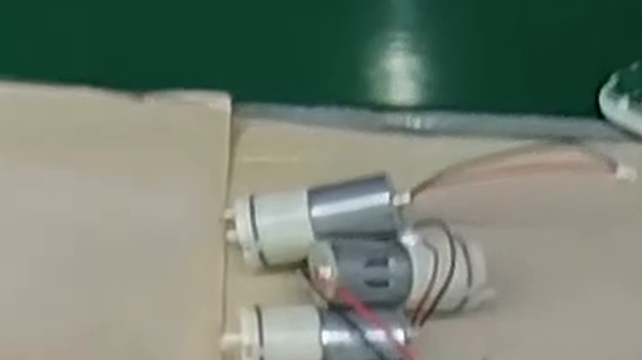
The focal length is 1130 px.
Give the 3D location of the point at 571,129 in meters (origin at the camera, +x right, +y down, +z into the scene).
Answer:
(0.105, -0.022, 0.503)

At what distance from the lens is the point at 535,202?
1.534 feet

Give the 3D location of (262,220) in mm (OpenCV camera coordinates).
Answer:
(-22, 15, 417)

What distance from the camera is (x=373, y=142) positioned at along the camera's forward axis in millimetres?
478

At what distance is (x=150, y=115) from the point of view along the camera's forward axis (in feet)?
1.554

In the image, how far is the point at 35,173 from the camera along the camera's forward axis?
46.1cm

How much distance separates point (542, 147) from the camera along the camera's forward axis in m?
0.414

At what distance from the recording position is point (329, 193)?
1.380 feet

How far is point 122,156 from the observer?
47.2cm

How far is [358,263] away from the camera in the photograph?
40.3 cm

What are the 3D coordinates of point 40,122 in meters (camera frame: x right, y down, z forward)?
(-0.116, -0.024, 0.462)

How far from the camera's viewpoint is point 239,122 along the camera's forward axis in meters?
0.470
